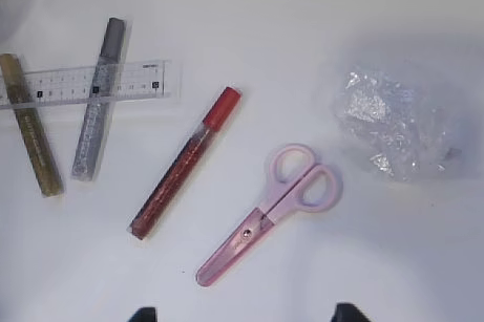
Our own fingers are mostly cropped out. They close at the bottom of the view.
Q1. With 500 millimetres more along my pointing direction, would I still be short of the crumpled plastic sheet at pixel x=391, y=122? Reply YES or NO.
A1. NO.

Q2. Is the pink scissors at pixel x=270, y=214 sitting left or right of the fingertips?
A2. Right, as far as I can tell.

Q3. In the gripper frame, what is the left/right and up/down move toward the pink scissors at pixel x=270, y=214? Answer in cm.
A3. It's 2.5 centimetres right and 7.7 centimetres down.

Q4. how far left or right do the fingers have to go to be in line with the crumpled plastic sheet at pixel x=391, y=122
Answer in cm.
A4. Probably 9.7 centimetres right.

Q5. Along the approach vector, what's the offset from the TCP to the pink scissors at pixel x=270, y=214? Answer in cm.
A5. Around 22.6 centimetres to go.

